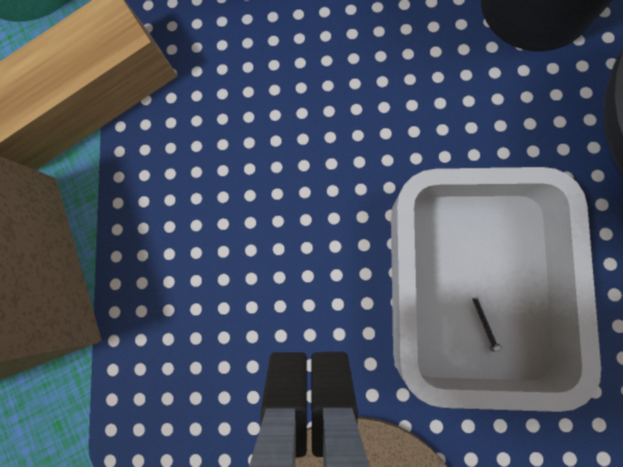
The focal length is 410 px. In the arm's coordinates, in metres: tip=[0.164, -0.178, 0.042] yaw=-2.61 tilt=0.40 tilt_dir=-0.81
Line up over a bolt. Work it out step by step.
Bolt: pixel (486, 326)
Where the gripper would land: (326, 335)
Offset right in the image ≈ 0.074 m
Offset up in the image ≈ 0.005 m
Image right, in the arm's axes = (cos(yaw), sin(yaw)) = (cos(-2.61), sin(-2.61)) = (-0.862, -0.507)
Image up, in the arm's axes = (-sin(yaw), cos(yaw)) = (0.507, -0.862)
Move = offset right × image right + offset up × image up = 0.074 × (-0.862, -0.507) + 0.005 × (0.507, -0.862) = (-0.061, -0.042) m
Goal = tip + move = (0.164, -0.178) + (-0.061, -0.042) = (0.103, -0.220) m
Length of the move = √((-0.061)² + (-0.042)²) = 0.074 m
Already lined up (within 0.02 m)? 0.074 ≥ 0.02, so no
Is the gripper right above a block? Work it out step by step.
Block: pixel (76, 81)
Where the gripper would land: (326, 335)
Offset right in the image ≈ -0.119 m
Offset up in the image ≈ 0.122 m
Image right, in the arm's axes = (cos(yaw), sin(yaw)) = (cos(-2.61), sin(-2.61)) = (-0.862, -0.507)
Image up, in the arm's axes = (-sin(yaw), cos(yaw)) = (0.507, -0.862)
Move = offset right × image right + offset up × image up = -0.119 × (-0.862, -0.507) + 0.122 × (0.507, -0.862) = (0.164, -0.045) m
Goal = tip + move = (0.164, -0.178) + (0.164, -0.045) = (0.328, -0.223) m
Length of the move = √(0.164² + (-0.045)²) = 0.170 m
Lined up (within 0.02 m)? 0.170 ≥ 0.02, so no
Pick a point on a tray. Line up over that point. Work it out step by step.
Tray: pixel (515, 283)
Where the gripper would land: (326, 335)
Offset right in the image ≈ 0.090 m
Offset up in the image ≈ 0.025 m
Image right, in the arm's axes = (cos(yaw), sin(yaw)) = (cos(-2.61), sin(-2.61)) = (-0.862, -0.507)
Image up, in the arm's axes = (-sin(yaw), cos(yaw)) = (0.507, -0.862)
Move = offset right × image right + offset up × image up = 0.090 × (-0.862, -0.507) + 0.025 × (0.507, -0.862) = (-0.065, -0.067) m
Goal = tip + move = (0.164, -0.178) + (-0.065, -0.067) = (0.099, -0.245) m
Length of the move = √((-0.065)² + (-0.067)²) = 0.093 m
Already lined up (within 0.02 m)? 0.093 ≥ 0.02, so no
